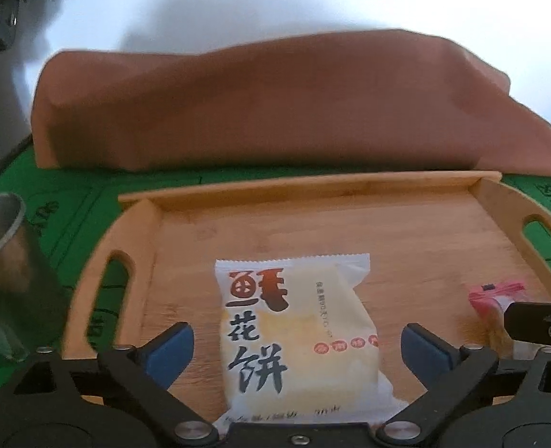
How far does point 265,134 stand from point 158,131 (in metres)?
0.120

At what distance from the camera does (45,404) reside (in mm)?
58

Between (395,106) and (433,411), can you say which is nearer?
(433,411)

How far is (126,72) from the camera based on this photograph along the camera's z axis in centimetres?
42.6

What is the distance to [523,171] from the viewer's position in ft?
1.201

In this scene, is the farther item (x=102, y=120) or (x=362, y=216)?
(x=102, y=120)

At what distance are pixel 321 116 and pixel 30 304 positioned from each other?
1.099ft

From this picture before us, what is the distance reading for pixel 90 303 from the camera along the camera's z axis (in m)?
0.190

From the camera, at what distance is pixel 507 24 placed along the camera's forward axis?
67.7 centimetres

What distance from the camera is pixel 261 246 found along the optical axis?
0.877ft

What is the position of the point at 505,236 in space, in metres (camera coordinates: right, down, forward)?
(0.201, 0.009, 0.267)

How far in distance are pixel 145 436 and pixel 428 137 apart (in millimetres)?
393

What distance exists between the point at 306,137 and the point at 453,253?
195 millimetres

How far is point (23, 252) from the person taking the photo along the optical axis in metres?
0.183

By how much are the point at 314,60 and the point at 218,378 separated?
1.199 feet

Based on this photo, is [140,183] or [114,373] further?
[140,183]

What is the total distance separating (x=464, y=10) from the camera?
0.675m

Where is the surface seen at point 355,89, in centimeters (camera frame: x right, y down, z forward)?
(9.5, -16.6, 40.9)

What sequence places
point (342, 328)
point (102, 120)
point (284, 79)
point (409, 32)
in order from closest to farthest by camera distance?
point (342, 328) → point (102, 120) → point (284, 79) → point (409, 32)

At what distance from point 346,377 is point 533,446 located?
0.116 meters

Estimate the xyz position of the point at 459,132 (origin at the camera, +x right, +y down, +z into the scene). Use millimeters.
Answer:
(217, -111, 374)

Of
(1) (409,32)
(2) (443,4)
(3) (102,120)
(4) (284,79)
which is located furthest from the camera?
(2) (443,4)

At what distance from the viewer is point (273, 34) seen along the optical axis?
0.749 m
